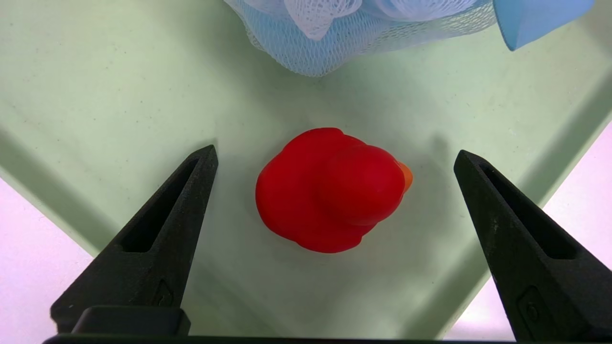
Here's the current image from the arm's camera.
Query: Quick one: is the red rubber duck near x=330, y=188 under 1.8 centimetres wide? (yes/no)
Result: no
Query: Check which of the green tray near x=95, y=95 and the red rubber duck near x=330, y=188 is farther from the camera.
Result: the green tray
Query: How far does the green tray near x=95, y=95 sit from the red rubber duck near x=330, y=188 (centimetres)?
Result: It comes to 10.1 centimetres.
